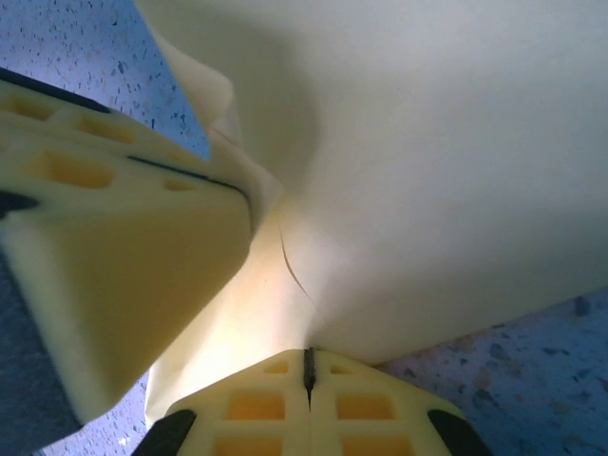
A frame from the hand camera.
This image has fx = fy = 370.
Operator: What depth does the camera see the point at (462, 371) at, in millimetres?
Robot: That's 72 millimetres.
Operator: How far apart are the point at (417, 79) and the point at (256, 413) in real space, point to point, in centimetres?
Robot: That's roughly 7.1 centimetres.
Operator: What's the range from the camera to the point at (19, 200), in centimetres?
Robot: Estimated at 4.0 centimetres.
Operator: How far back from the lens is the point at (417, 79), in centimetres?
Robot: The depth is 6.9 centimetres.
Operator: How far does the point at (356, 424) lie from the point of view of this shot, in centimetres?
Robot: Around 5.9 centimetres.
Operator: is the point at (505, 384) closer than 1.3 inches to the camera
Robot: No
